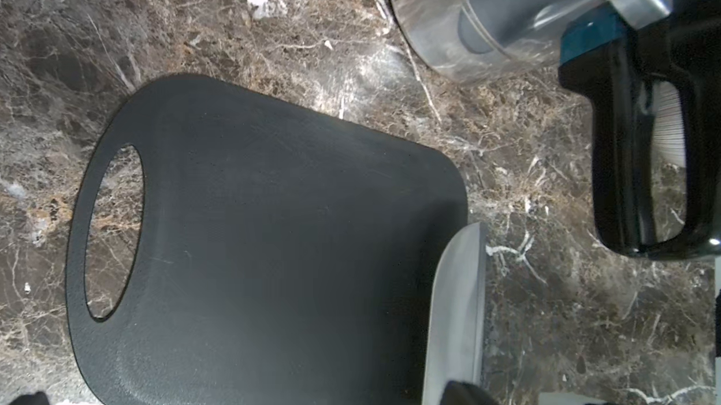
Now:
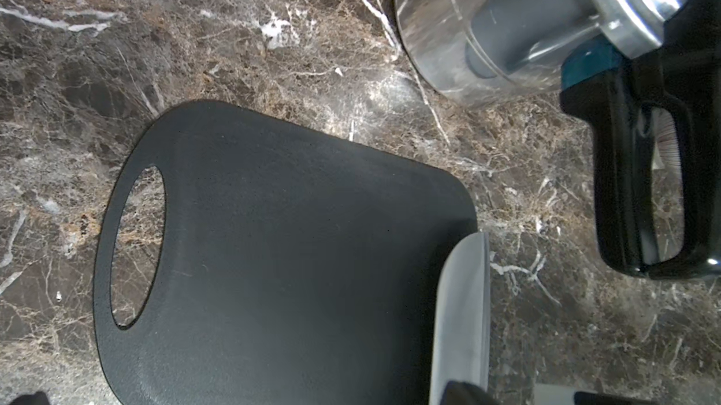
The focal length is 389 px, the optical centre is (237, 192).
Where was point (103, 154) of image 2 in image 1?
[74, 132]
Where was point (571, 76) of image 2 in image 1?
[570, 49]
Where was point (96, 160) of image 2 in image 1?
[66, 138]
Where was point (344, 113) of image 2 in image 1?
[334, 90]
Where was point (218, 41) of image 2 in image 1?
[200, 9]
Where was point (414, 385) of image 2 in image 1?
[403, 370]
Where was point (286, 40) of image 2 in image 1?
[272, 10]
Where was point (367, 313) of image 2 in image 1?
[356, 298]
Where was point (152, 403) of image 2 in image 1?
[132, 398]
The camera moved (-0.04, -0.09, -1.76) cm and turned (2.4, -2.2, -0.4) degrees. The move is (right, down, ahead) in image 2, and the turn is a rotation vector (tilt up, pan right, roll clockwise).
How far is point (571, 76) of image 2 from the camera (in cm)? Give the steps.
Match in image 1: (570, 49)
Lens distortion: small, but non-square pixels can throw off triangulation
Estimated depth ≈ 26.1 cm
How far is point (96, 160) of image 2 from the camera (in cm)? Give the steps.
Match in image 1: (66, 138)
Lens distortion: small
Corrected for the turn = (66, 138) rotated by (-2.4, 2.2, 0.4) degrees = (85, 154)
Shift in x = 85 − 96 = -11 px
Pixels from centre = 85 − 237 = -152 px
Depth = (focal length × move right − pixels from centre × move ahead) / shift = (389 × (-0.04) − (-152) × (-1.76)) / (-11) = (-15.56 − 267.52) / (-11) = -283.08 / (-11) = 25.7 cm
